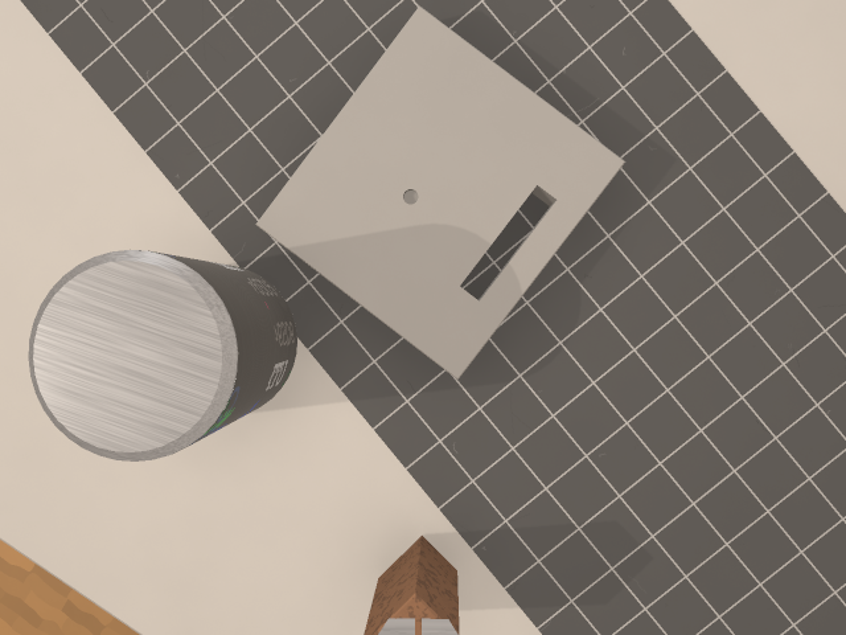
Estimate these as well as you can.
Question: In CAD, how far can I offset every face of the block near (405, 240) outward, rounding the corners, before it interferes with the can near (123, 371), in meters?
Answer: 0.019

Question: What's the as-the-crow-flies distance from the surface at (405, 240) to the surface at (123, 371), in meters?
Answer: 0.137

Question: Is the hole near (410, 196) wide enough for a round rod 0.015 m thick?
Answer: no

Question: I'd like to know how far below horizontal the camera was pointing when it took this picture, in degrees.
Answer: 88

